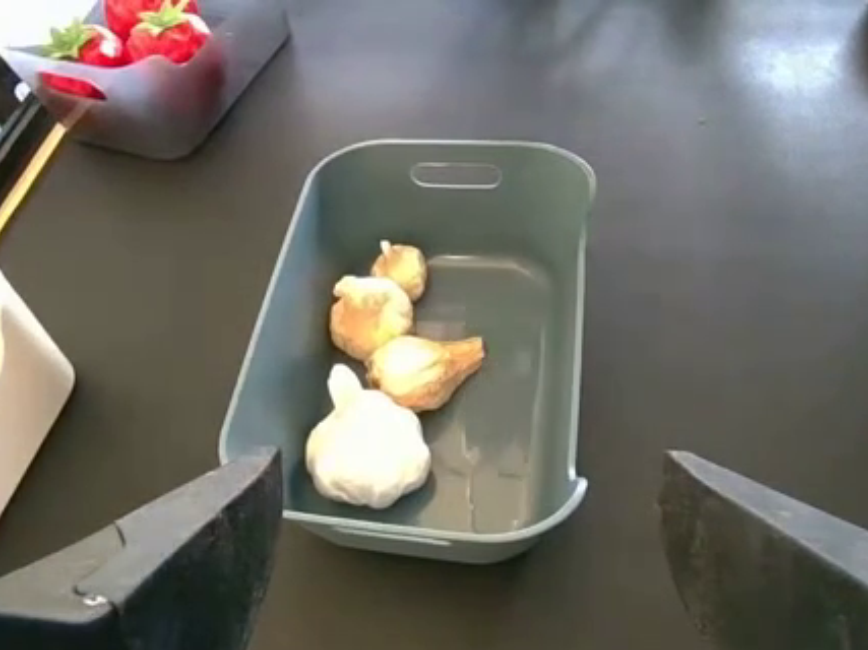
The garlic bulbs at <368, 451> width?
1) 4.8 inches
2) 2.2 inches
-> 2)
Next, the distance between the blue-grey basket at <541, 305> and the garlic bulbs at <368, 451>.
1) 5.4 inches
2) 7.6 inches
-> 1)
Estimate depth: the white basket at <17, 376>.
1) 7.7 inches
2) 23.3 inches
3) 40.5 inches
4) 13.3 inches
-> 4)
